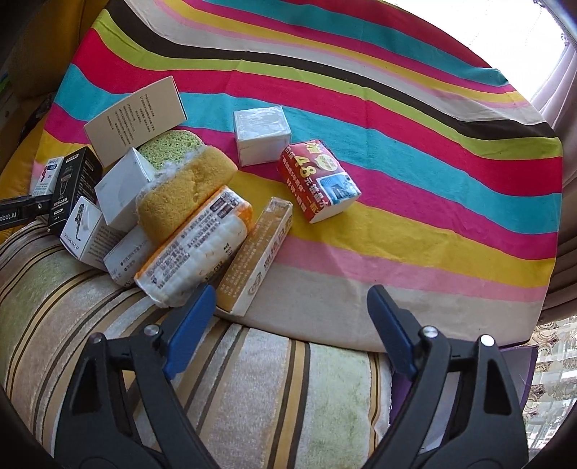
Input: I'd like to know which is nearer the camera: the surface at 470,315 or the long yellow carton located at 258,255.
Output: long yellow carton located at 258,255
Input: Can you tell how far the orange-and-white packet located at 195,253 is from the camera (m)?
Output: 0.102
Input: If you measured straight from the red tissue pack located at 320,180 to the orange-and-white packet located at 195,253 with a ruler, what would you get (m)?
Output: 0.094
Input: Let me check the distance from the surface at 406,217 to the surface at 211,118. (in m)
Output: 0.220
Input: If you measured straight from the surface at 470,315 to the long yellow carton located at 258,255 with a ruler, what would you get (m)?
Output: 0.215
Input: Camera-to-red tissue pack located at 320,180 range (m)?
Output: 0.151
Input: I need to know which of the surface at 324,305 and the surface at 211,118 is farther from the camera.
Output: surface at 211,118
